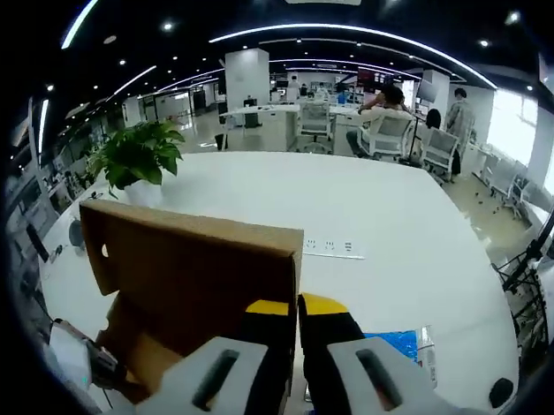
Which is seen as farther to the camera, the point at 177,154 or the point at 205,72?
the point at 205,72

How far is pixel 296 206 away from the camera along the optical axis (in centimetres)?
53.0

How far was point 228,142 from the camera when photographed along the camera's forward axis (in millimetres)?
3839

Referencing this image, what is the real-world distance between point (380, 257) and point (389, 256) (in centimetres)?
2.4

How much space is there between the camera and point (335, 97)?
15.113ft

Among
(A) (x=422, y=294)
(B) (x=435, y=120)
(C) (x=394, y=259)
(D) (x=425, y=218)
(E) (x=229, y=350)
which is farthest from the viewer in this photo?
(B) (x=435, y=120)

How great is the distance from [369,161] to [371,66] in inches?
244.97

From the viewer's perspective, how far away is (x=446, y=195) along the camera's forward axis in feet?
1.770

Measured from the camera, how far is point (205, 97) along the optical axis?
5094 millimetres

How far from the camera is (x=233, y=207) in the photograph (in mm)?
546

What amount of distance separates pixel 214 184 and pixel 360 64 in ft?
21.709

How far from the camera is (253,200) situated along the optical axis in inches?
22.29

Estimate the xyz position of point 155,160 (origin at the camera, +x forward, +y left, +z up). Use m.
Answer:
(0.489, 0.389, 0.150)

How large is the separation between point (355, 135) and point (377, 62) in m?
4.810

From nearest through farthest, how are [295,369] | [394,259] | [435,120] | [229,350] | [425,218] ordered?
[229,350]
[295,369]
[394,259]
[425,218]
[435,120]

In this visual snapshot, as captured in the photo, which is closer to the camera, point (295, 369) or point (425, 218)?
point (295, 369)

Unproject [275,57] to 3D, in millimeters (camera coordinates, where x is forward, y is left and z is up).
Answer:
(4790, 176, 5058)

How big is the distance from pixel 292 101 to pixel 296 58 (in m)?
1.949

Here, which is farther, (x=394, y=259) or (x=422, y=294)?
(x=394, y=259)

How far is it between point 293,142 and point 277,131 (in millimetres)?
420

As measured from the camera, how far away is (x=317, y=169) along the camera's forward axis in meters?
0.722

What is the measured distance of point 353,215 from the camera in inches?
18.78

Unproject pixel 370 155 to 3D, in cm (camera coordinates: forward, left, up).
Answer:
(187.2, -105.5, 59.6)
